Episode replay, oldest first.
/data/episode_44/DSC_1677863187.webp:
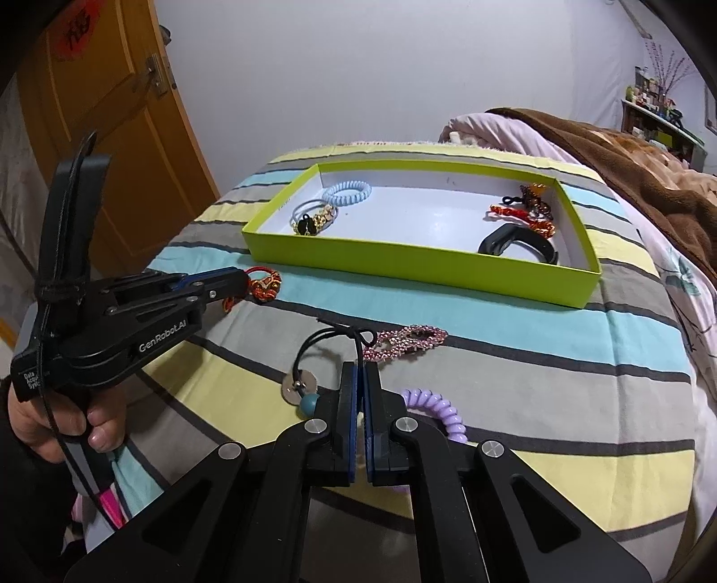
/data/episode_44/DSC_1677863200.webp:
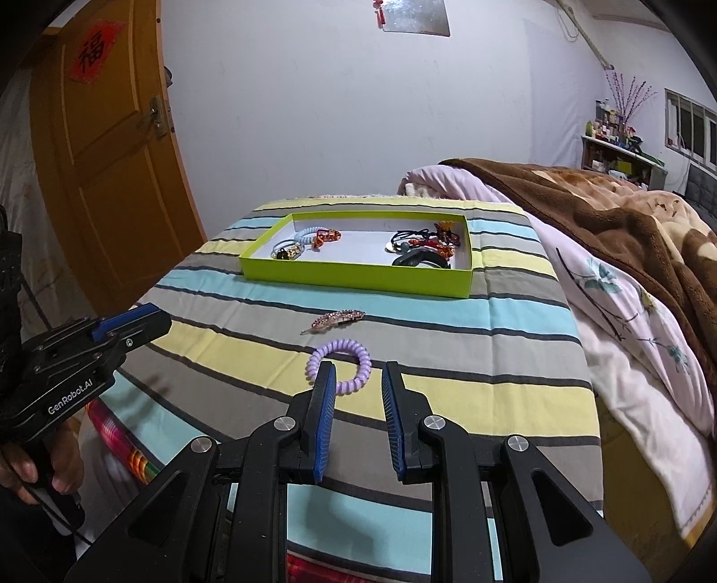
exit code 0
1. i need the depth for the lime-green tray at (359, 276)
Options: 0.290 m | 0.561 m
0.290 m
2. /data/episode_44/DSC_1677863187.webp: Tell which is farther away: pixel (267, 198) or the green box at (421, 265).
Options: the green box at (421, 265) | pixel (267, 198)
pixel (267, 198)
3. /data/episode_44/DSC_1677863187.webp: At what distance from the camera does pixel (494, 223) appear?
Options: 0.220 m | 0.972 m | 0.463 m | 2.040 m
0.220 m
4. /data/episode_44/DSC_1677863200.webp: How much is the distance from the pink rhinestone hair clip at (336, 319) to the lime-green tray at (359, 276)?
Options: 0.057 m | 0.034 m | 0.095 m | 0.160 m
0.057 m
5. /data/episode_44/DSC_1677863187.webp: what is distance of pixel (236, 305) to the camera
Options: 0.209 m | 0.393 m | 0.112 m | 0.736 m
0.209 m
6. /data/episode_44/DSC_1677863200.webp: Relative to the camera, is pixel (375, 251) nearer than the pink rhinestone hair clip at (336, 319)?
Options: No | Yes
No
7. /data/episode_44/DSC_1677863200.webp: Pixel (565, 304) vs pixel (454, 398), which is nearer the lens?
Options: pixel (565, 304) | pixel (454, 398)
pixel (454, 398)
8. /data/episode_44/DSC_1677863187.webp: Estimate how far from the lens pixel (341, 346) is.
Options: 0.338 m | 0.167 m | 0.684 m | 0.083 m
0.167 m
